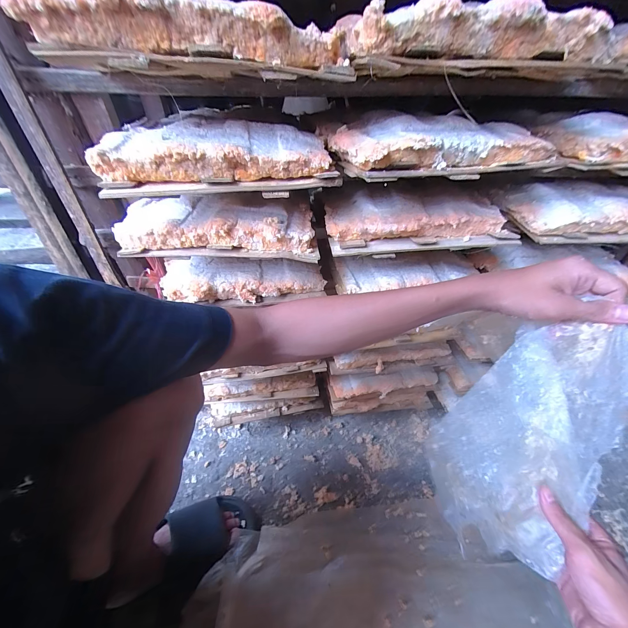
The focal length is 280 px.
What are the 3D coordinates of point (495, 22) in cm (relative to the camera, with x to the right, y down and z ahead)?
(13.4, -21.5, 20.6)

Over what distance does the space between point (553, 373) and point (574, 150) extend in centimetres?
24.9

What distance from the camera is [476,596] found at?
1.404 feet

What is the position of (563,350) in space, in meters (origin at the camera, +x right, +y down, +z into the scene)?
(0.230, 0.034, 0.257)

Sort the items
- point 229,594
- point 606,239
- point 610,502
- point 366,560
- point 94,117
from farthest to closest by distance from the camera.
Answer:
point 610,502, point 366,560, point 229,594, point 606,239, point 94,117

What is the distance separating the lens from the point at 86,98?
0.283 metres

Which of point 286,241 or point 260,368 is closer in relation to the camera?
point 286,241

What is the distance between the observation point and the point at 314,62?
0.719 ft

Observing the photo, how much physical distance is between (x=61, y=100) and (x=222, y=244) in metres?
0.207

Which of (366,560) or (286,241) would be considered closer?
(286,241)

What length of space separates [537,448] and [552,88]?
38.9 centimetres

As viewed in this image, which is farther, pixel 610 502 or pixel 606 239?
pixel 610 502

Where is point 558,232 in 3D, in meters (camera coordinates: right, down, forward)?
(0.301, -0.101, 0.343)

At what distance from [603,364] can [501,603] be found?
1.443 ft

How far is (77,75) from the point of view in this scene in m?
0.263

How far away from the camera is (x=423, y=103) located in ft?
1.059

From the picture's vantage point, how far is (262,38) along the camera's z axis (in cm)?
20.1

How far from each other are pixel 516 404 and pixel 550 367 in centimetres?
5.2

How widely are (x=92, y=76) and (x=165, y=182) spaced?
124 mm

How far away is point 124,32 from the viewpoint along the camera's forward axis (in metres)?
0.189

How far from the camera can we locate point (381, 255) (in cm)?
35.1

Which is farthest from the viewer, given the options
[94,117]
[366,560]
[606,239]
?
[366,560]

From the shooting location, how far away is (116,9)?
0.585 ft
